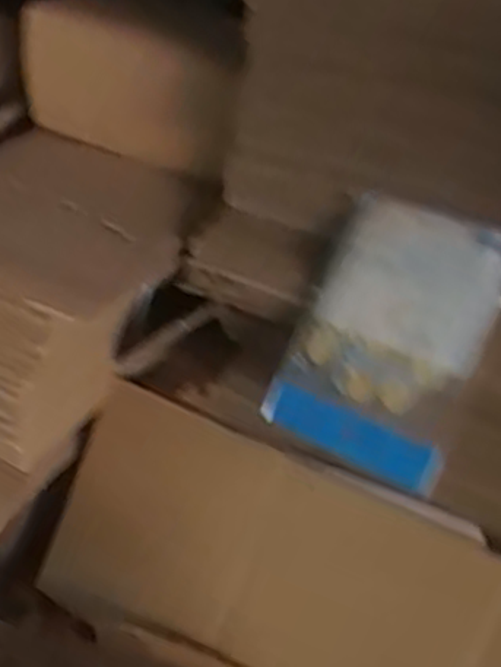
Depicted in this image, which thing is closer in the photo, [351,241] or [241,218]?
[351,241]

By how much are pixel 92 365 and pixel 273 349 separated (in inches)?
6.23

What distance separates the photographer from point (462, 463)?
0.622 m

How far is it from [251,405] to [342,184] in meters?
0.191

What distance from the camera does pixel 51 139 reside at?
0.901 metres

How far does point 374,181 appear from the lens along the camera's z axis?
0.612 m

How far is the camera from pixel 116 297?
2.296ft

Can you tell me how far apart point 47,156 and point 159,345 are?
26.5 cm

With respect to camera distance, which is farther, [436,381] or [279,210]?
[279,210]

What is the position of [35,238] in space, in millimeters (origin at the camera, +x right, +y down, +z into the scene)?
(-182, -76, 766)

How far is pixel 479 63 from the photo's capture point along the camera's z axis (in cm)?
53.1

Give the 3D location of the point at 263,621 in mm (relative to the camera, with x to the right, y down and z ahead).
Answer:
(12, 269, 778)

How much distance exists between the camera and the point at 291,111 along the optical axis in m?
0.694

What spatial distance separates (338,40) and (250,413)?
0.275 meters

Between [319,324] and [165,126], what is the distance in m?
0.304

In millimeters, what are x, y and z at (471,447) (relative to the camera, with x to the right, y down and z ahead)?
(159, 82, 617)

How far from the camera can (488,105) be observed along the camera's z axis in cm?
55.0

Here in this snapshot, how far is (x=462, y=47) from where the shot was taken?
0.541 meters

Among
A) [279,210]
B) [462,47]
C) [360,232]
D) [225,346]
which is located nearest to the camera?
[462,47]

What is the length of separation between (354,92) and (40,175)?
13.09 inches

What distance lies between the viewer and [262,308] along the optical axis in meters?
0.679

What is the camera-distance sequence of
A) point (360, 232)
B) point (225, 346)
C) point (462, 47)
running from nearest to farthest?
point (462, 47) → point (360, 232) → point (225, 346)

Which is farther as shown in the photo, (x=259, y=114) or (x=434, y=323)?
(x=259, y=114)
